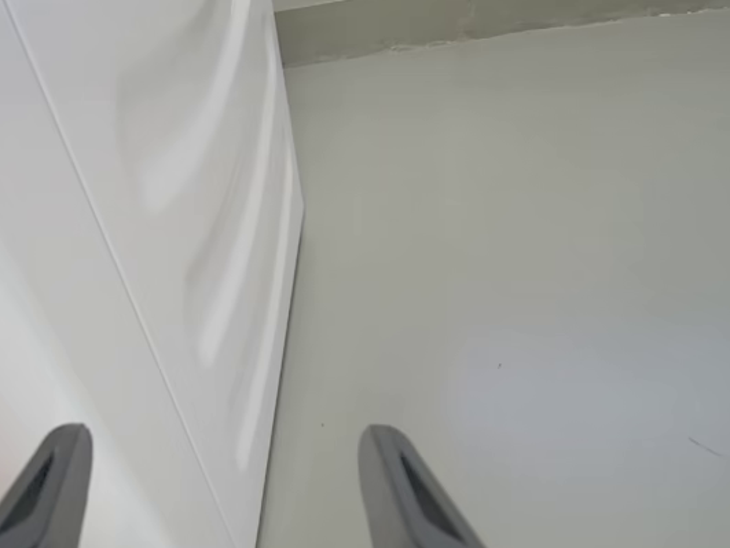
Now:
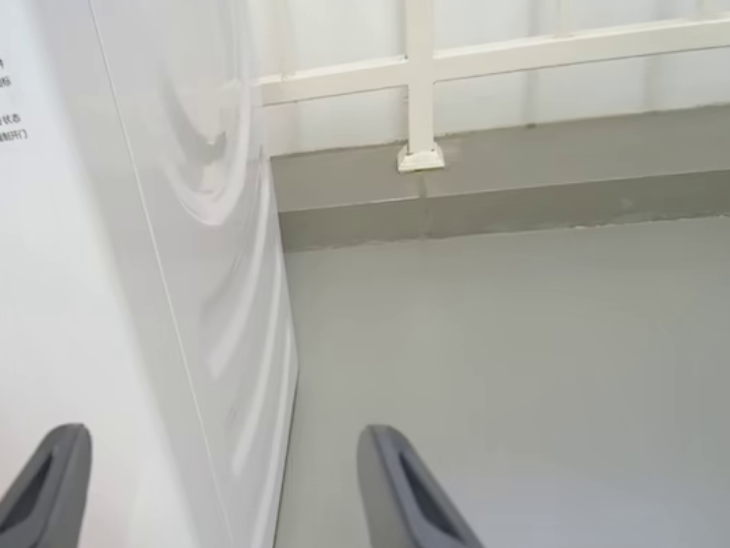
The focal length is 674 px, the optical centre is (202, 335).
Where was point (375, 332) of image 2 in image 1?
[400, 160]
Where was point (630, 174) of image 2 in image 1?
out of view
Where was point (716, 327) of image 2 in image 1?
out of view
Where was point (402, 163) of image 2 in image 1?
out of view
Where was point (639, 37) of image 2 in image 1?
out of view
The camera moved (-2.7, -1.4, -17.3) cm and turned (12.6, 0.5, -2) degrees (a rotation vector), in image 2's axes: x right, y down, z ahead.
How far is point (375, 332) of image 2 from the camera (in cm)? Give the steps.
In image 1: (400, 160)
Lens distortion: small
Corrected for the turn = (400, 160) rotated by (-12.6, -0.5, 2) degrees = (391, 319)
Parallax in x = 391 − 375 = 16 px
Pixels from centre = 391 − 202 = 189 px
Depth = (focal length × move right − pixels from centre × move ahead) / parallax = (674 × (-2.7) − 189 × (-17.3)) / 16 = (-1819.8 − (-3269.7)) / 16 = 1449.9 / 16 = 90.6 cm
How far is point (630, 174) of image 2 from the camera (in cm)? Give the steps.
In image 1: out of view, so can't triangulate
Depth by eye ≈ 101.7 cm
